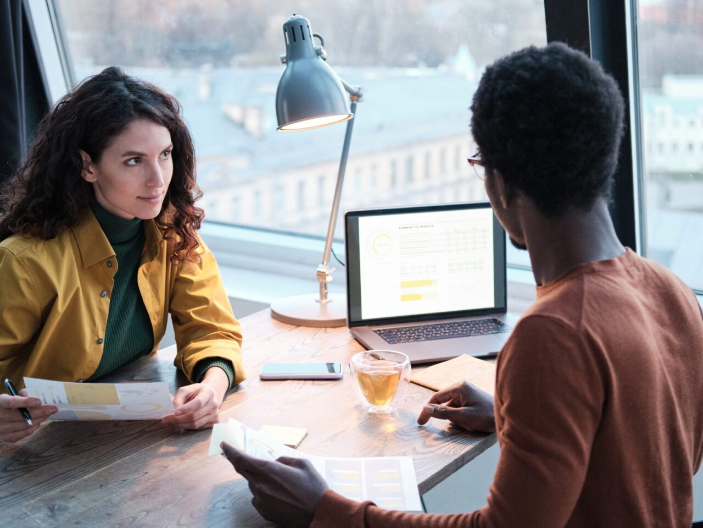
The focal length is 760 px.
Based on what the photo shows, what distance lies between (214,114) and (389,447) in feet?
6.41

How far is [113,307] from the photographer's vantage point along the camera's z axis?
163 cm

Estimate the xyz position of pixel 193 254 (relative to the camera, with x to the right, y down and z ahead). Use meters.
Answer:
(-0.36, -0.02, 1.72)

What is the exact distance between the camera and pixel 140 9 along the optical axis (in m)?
2.92

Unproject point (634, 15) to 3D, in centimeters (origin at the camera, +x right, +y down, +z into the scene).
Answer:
(72, -63, 193)

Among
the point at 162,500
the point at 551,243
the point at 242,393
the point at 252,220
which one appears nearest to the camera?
the point at 551,243

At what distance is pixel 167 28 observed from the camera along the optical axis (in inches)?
114

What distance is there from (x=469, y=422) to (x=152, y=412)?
557mm

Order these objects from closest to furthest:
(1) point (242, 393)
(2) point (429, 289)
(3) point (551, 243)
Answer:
(3) point (551, 243), (1) point (242, 393), (2) point (429, 289)

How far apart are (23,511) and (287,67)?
109cm

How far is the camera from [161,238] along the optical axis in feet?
5.51

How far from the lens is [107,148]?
5.15 ft

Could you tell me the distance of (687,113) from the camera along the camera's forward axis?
2.00 m

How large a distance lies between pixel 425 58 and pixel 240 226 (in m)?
1.07

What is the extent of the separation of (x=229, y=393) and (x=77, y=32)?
221cm

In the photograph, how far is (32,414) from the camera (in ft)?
4.25

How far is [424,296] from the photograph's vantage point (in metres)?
1.87

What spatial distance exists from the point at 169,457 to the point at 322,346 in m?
0.57

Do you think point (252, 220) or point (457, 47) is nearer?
point (457, 47)

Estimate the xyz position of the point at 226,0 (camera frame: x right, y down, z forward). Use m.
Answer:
(-0.45, -0.95, 2.73)

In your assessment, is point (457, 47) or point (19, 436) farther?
point (457, 47)

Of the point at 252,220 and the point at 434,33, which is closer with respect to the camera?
the point at 434,33

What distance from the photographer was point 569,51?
3.02ft
